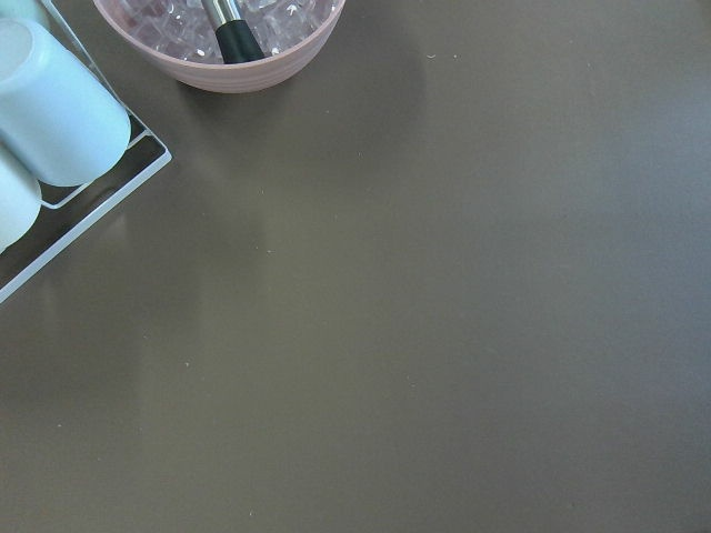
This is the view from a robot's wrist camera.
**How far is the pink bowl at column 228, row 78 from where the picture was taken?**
About 38.5 centimeters.

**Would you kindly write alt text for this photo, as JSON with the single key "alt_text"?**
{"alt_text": "A mostly bare grey-brown surface with a pink bowl of clear chunks at the top and pale cups on a rack at the left."}

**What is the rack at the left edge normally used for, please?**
Holding or drying cups

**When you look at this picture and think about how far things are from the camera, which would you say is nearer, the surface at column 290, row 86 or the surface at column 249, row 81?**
Pretty sure it's the surface at column 249, row 81.

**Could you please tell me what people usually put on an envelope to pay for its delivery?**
A postage stamp

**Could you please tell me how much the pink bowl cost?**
The photo can't show what the bowl cost, so I can't tell.

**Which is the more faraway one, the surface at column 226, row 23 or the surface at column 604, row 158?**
The surface at column 604, row 158 is further.

